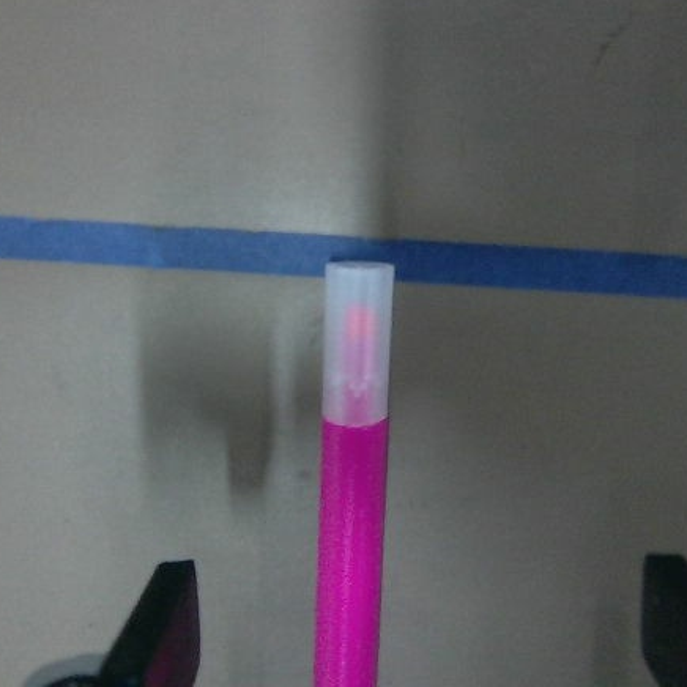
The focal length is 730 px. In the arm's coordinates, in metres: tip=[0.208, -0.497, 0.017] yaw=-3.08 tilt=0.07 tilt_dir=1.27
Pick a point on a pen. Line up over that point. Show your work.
Pen: at (355, 561)
Going straight down, the gripper lands at: (410, 518)
Error right in the picture ≈ -0.013 m
Error up in the picture ≈ 0.000 m
Picture right, in the arm's axes = (cos(yaw), sin(yaw)) = (cos(-3.08), sin(-3.08)) = (-0.998, -0.062)
Picture up, in the arm's axes = (-sin(yaw), cos(yaw)) = (0.062, -0.998)
Move = error right · picture right + error up · picture up = -0.013 · (-0.998, -0.062) + 0.000 · (0.062, -0.998) = (0.013, 0.001) m
Target = tip + move = (0.208, -0.497) + (0.013, 0.001) = (0.221, -0.496) m
Length of the move = √(0.013² + 0.001²) = 0.013 m
Lined up before the move (within 0.02 m)? 0.013 < 0.02, so yes
